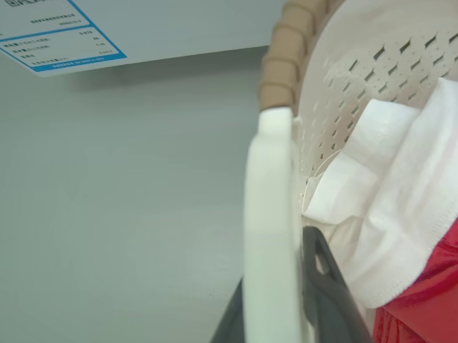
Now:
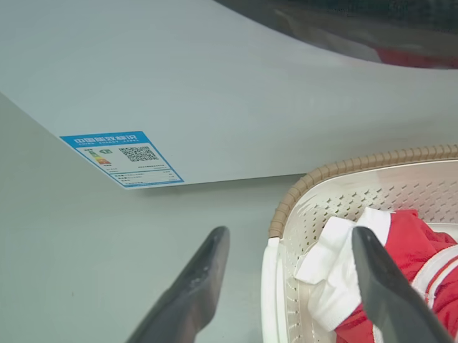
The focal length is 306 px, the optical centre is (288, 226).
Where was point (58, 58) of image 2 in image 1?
out of view
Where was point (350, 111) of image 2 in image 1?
out of view
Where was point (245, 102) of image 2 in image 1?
out of view
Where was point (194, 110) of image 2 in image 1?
out of view
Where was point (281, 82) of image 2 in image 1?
out of view
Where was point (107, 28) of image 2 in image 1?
out of view
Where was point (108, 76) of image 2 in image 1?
out of view
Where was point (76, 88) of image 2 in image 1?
out of view
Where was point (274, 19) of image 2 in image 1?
out of view
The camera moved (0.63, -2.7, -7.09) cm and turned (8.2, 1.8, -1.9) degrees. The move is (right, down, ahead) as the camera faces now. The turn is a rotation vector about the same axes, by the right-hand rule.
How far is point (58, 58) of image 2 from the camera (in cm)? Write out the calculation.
Match in image 1: out of view, so can't triangulate
Depth ~ 19.9 cm
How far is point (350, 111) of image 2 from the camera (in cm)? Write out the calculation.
Match in image 1: out of view, so can't triangulate
Depth ~ 28.0 cm
